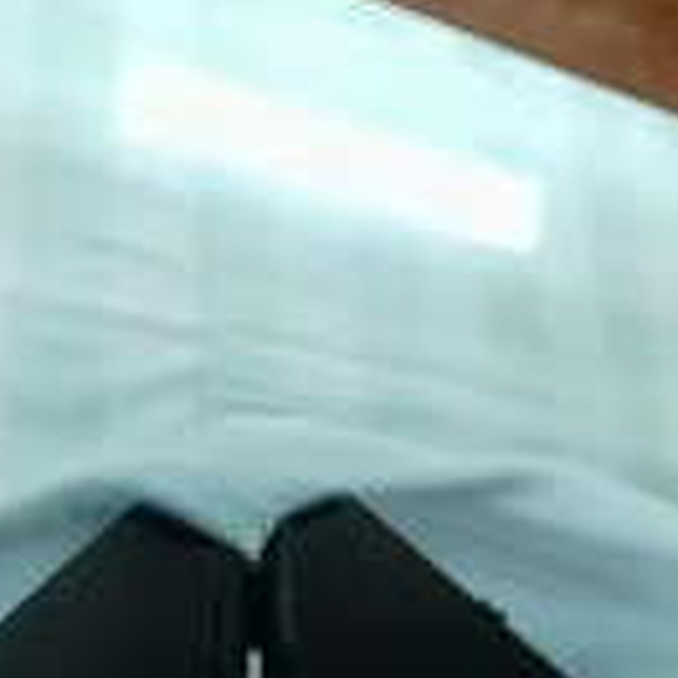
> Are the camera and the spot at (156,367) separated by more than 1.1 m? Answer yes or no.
no
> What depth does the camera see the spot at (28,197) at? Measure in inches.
Around 17.5 in.
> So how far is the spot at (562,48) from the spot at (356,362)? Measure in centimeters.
That's roughly 25.2 cm.
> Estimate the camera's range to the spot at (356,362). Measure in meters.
0.513 m.
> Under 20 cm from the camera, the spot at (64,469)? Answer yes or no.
no
